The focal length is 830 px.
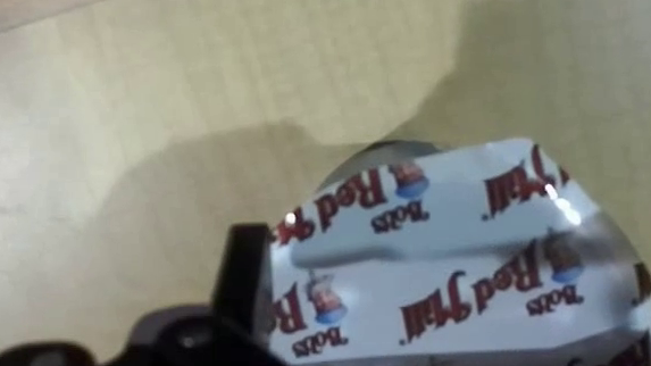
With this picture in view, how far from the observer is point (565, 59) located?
0.25m

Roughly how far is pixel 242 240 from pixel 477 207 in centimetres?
5.5

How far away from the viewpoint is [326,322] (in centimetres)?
18.1

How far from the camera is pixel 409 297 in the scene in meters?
0.18

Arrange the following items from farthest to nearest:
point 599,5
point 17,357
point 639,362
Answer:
1. point 599,5
2. point 639,362
3. point 17,357

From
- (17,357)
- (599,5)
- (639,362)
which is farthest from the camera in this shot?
(599,5)

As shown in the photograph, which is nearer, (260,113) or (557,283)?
(557,283)

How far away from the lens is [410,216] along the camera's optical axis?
175 mm

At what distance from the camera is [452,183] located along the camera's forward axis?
0.17 m

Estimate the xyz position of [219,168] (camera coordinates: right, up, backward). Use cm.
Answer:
(-3.3, 0.4, -25.9)

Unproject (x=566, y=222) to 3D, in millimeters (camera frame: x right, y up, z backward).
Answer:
(50, -8, -173)

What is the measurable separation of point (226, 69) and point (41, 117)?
0.193 feet

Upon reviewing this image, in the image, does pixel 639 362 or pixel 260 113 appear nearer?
pixel 639 362

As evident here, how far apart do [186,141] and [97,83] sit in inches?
1.26

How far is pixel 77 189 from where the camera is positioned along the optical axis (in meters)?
0.26

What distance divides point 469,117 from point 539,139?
2.3 cm

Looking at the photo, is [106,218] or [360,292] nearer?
[360,292]

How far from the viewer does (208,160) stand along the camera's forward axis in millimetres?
259

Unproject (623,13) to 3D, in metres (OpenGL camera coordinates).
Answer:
(0.089, 0.051, -0.246)

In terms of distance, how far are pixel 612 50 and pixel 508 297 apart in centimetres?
10.7

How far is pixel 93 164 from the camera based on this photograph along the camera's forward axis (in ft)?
0.85

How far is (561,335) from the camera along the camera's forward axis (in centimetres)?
17.6

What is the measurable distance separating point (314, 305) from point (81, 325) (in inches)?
4.80
